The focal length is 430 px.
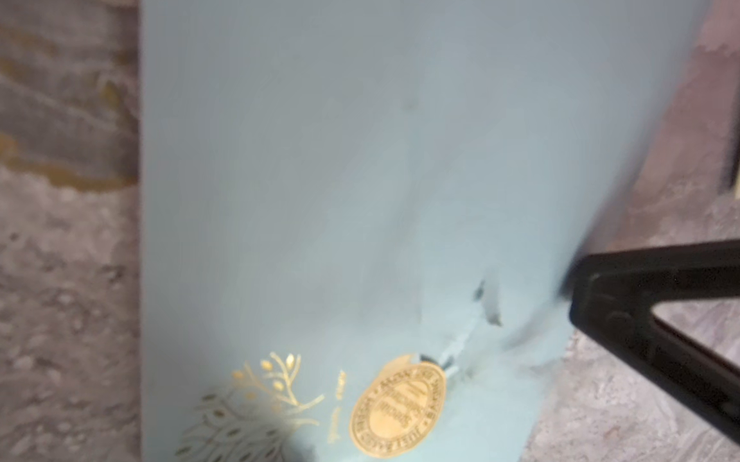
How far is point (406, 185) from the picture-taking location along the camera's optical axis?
7.7cm

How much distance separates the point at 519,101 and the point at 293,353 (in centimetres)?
5.9

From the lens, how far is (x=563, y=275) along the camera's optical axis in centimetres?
11.5

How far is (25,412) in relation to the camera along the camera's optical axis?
5.7 centimetres

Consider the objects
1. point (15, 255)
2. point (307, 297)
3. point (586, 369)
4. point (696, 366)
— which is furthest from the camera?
point (586, 369)

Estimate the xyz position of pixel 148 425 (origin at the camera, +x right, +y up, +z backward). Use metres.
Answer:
(-0.038, -0.031, -0.068)

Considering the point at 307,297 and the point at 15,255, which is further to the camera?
the point at 307,297

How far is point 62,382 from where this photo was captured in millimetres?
58

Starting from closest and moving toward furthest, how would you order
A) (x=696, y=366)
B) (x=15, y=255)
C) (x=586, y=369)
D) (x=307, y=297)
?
(x=15, y=255)
(x=307, y=297)
(x=696, y=366)
(x=586, y=369)

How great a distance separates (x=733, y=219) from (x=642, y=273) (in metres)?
0.070

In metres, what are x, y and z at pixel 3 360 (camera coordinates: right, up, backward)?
(-0.052, -0.017, -0.053)

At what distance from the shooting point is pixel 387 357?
93 mm

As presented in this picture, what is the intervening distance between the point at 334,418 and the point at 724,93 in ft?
0.383

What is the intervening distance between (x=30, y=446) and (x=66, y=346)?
0.059 feet

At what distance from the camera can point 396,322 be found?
90mm

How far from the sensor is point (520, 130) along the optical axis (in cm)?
8.6

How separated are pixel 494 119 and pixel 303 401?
0.061 m

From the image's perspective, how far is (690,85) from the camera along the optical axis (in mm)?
112

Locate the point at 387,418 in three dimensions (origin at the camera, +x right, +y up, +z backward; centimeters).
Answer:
(0.3, -4.1, -10.1)

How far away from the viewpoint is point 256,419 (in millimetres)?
80

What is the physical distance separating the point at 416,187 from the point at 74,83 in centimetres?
5.4

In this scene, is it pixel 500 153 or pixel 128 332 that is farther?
pixel 500 153
